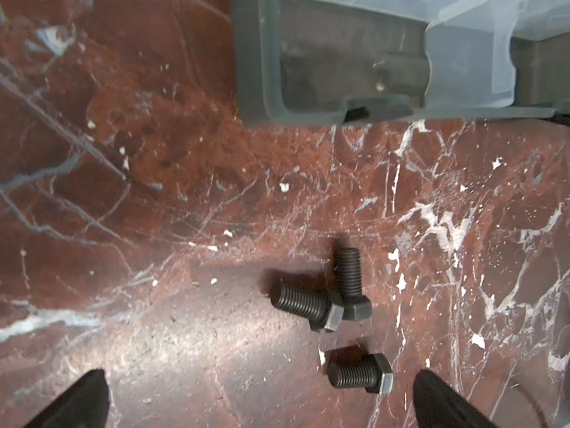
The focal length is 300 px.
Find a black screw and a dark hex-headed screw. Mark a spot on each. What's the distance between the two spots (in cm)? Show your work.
Black screw: at (317, 306), depth: about 17.8 cm
Dark hex-headed screw: at (368, 374), depth: about 20.5 cm
Offset in the image plane: about 6.4 cm
Depth offset = 20.5 - 17.8 = 2.7 cm
Total distance = sqrt(offset in the image plane^2 + depth offset^2) = sqrt(6.4^2 + 2.7^2) = 6.9 cm
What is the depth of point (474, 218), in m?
0.27
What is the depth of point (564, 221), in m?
0.34
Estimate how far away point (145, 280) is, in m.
0.15
